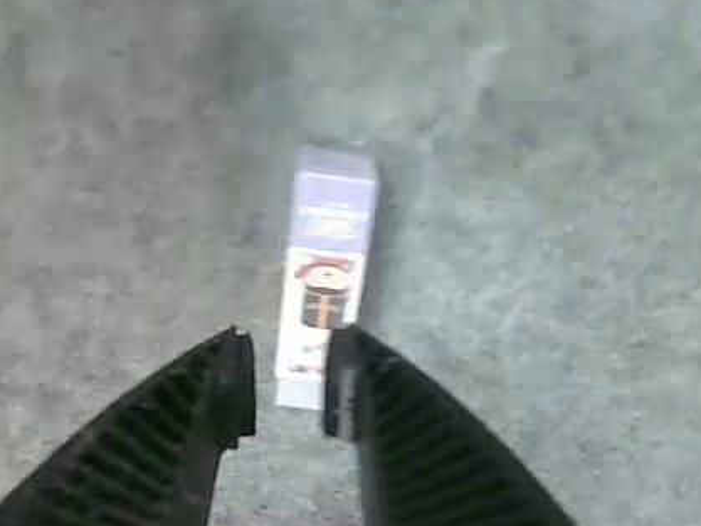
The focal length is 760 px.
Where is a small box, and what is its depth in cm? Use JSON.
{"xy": [330, 254], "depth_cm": 16.0}
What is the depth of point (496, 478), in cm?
9.5
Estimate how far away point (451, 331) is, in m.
0.180
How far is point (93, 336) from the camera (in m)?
0.184
